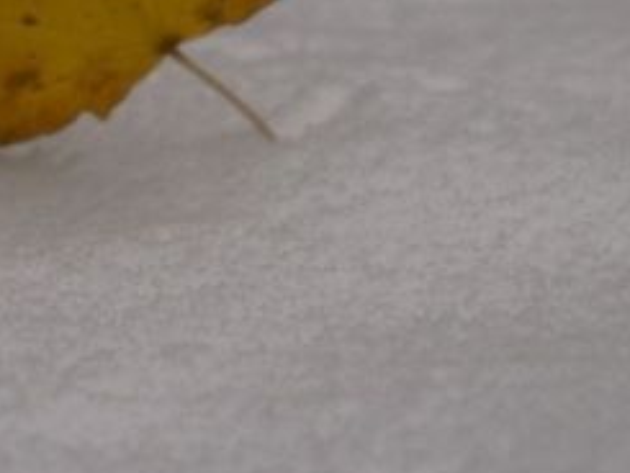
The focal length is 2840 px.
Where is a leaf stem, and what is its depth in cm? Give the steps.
Location: (222, 91)
Edges: (171, 50), (276, 137)
Size in pixels = sqrt((276 - 171)^2 + (137 - 50)^2) = 136 px
Physical size: about 2.7 cm
Distance = focal length * physical size / size in pixels = 2840 * 2.7 / 136 = 56.4 cm
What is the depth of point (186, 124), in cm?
60.3
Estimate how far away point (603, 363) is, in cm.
51.7
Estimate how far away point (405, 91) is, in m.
0.60
